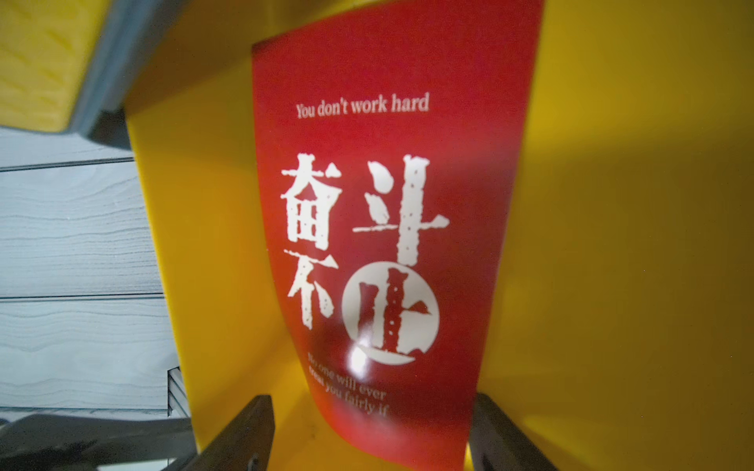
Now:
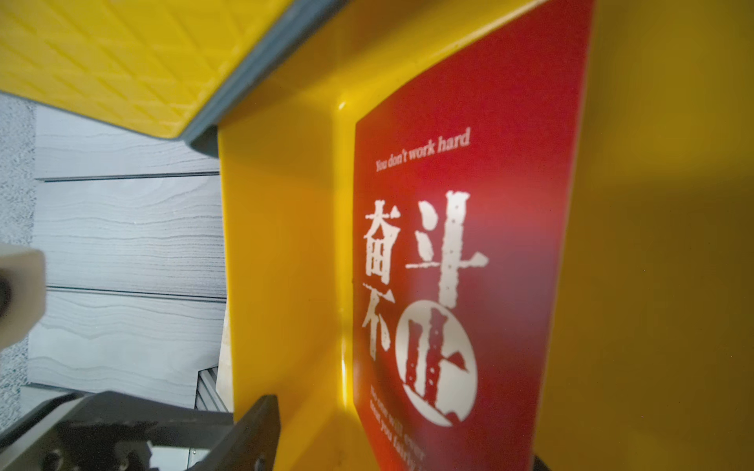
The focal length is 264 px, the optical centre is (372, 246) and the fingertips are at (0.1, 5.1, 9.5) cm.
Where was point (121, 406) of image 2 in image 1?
[50, 429]
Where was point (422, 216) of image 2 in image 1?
[373, 178]
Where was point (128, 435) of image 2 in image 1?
[63, 459]
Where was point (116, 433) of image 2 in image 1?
[48, 460]
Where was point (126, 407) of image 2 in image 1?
[56, 429]
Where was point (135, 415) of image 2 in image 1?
[67, 437]
